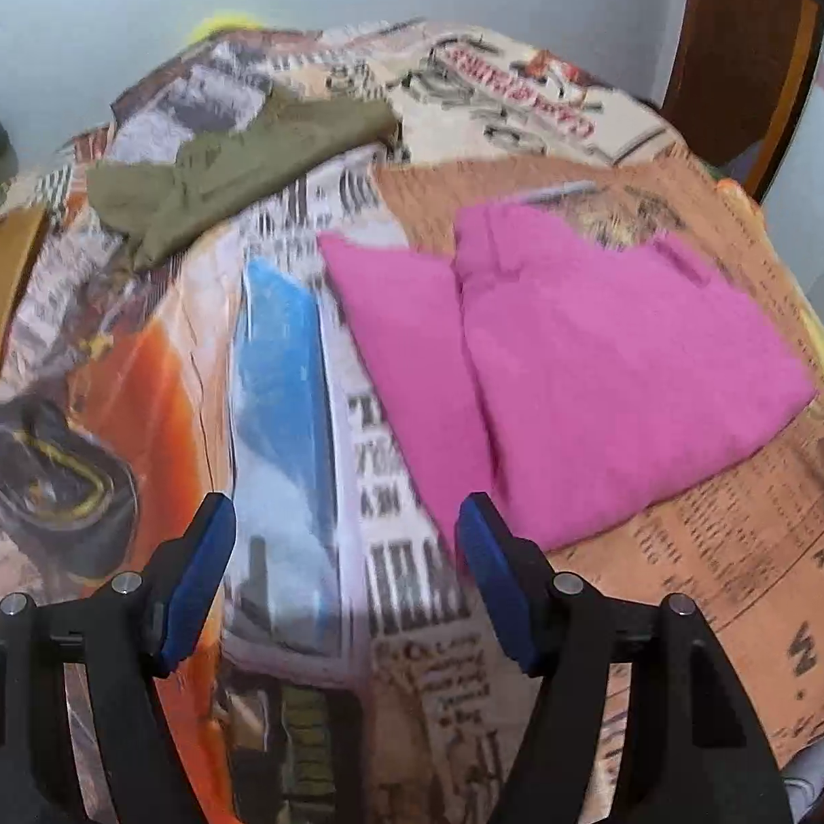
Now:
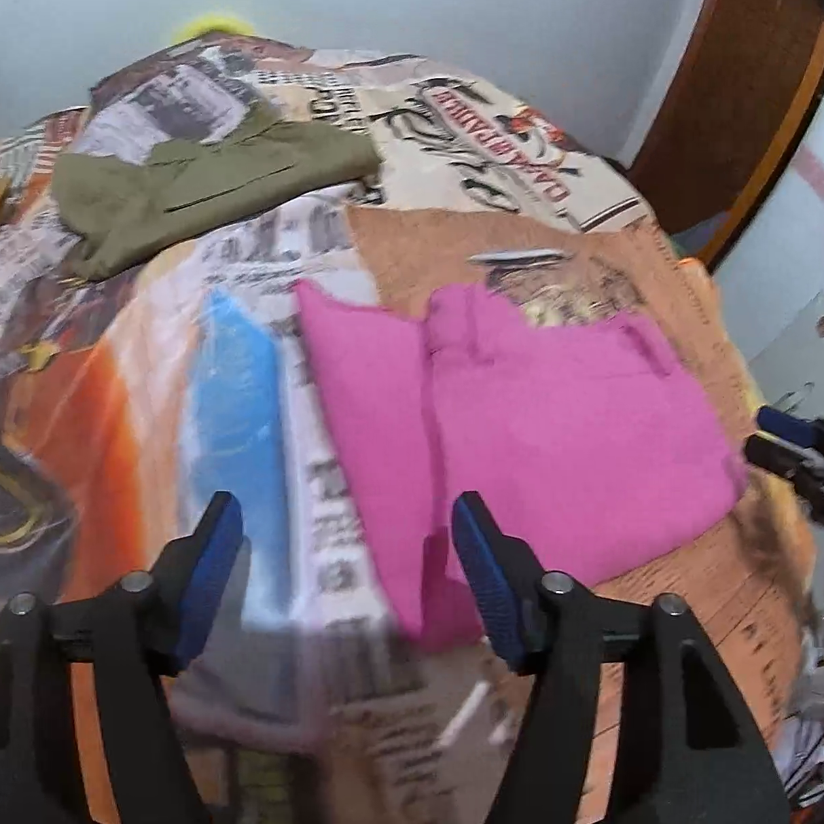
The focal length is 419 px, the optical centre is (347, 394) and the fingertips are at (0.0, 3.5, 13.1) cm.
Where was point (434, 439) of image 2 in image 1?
[467, 358]
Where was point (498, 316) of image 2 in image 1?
[521, 233]
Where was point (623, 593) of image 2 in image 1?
[682, 514]
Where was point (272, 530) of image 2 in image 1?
[312, 462]
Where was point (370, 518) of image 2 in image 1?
[409, 442]
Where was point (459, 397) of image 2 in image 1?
[489, 316]
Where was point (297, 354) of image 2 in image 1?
[332, 301]
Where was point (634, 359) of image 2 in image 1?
[677, 278]
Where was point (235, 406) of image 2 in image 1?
[275, 357]
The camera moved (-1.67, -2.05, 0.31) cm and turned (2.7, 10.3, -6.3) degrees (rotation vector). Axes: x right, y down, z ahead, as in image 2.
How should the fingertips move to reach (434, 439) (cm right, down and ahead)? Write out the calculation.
Match in image 1: (467, 358)
Lens distortion: small
With the camera's turn undone = (467, 358) rotated by (-2.7, -10.3, 6.3) degrees = (391, 388)
Parallax in y = 388 - 439 = -51 px
Pixels from centre = 388 - 394 = -6 px
Depth = (focal length × move down - pixels from centre × move ahead) / parallax = (419 × (-2.05) - (-6) × 0.31) / (-51) = (-858.95 - (-1.86)) / (-51) = -857.09 / (-51) = 16.8 cm
Right of the camera = (x - centre x) × depth / focal length = (434 - 347) × 16.8 / 419 = 3.5 cm
Down from the camera = (y - centre y) × depth / focal length = (439 - 394) × 16.8 / 419 = 1.8 cm
From the fingertips = (right, down, depth) - fingertips = (3.5, 1.8, 16.8) - (0.0, 3.5, 13.1) = (3.5, -1.7, 3.7) cm
Would closing now pinch that exact spot? no
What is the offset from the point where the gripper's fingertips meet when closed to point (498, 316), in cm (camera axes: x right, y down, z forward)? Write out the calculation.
Match in image 1: (521, 233)
Lens distortion: too large to triangulate
Estimated depth ≈ 21.1 cm
Right of the camera ≈ 8.1 cm
Down from the camera ≈ -4.1 cm
From the fingertips = (right, down, depth) - fingertips = (8.1, -4.1, 21.1) - (0.0, 3.5, 13.1) = (8.1, -7.6, 8.0) cm
Would closing now pinch that exact spot? no
